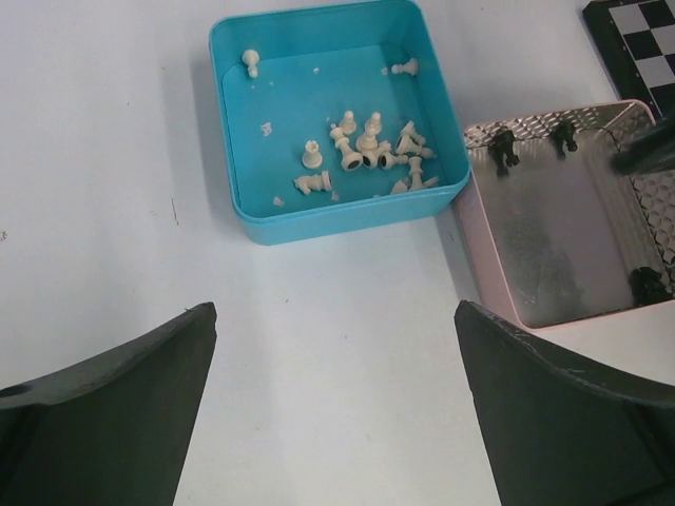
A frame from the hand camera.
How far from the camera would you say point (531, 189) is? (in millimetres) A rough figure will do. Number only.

371

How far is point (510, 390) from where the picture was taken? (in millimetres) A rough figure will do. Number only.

101

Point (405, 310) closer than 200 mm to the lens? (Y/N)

N

